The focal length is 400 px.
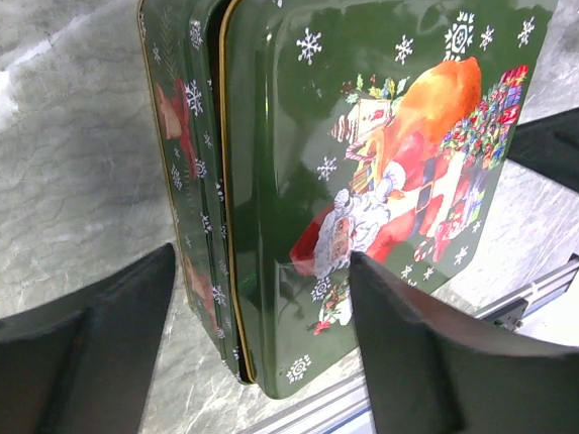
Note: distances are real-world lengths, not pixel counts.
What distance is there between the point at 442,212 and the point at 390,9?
111mm

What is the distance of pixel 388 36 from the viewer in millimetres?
122

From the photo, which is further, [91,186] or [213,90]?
[91,186]

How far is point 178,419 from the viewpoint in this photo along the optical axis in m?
0.261

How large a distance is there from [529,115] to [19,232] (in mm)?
378

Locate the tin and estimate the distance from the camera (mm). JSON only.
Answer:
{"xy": [359, 117], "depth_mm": 130}

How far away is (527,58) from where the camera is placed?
0.604 feet

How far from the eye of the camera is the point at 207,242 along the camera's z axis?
0.148m

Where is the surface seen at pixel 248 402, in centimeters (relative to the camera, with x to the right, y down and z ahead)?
(-3.1, 14.0, 29.9)

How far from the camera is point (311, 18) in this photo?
10.1 cm

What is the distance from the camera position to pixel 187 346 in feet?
0.765

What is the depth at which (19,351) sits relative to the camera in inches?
2.35

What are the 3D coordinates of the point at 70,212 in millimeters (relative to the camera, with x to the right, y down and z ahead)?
(-89, -2, 157)

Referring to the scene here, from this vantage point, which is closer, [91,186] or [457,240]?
[91,186]

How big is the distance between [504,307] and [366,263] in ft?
1.692

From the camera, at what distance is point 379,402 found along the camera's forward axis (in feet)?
0.358

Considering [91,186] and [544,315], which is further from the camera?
[544,315]

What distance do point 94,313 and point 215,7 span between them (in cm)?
7.9
